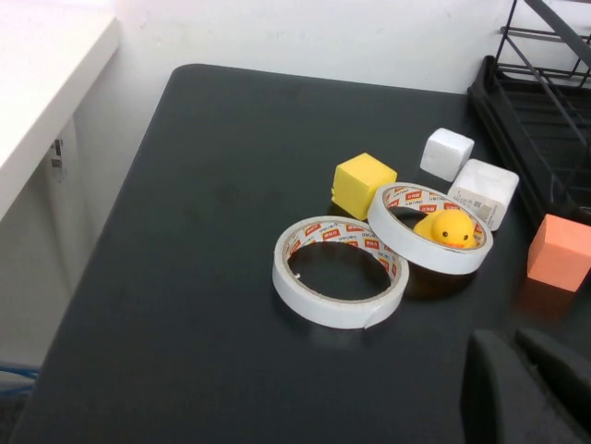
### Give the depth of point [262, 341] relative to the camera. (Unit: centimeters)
35.0 cm, roughly.

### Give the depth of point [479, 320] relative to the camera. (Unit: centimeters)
38.1 cm, roughly.

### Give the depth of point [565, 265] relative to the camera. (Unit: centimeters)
40.5 cm, roughly.

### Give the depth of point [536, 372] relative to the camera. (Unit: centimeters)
9.2 cm, roughly.

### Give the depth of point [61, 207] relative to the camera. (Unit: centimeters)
78.3 cm, roughly.

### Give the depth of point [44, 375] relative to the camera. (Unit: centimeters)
31.8 cm, roughly.

